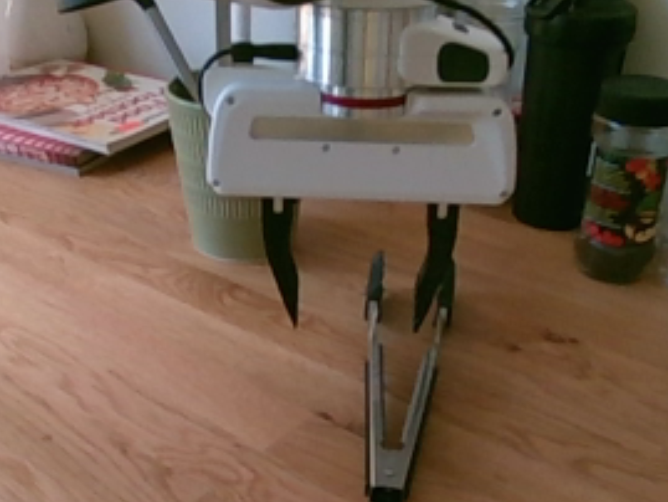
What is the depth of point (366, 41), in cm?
56.7
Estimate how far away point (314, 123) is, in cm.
61.9
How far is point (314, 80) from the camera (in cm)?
59.2
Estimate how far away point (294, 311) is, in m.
0.682
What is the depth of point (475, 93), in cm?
59.1
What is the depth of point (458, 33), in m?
0.589
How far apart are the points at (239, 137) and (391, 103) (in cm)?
9.9
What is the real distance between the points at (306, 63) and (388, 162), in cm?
8.2
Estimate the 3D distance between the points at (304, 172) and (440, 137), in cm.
8.9
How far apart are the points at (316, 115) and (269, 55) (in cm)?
4.7
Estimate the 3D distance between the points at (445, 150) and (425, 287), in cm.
9.7
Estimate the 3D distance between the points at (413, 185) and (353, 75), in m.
0.086
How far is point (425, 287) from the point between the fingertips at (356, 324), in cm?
5.9
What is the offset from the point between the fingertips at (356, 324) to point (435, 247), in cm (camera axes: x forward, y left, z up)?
-4.1, -5.0, 5.1
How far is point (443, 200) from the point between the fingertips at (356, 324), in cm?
11.1
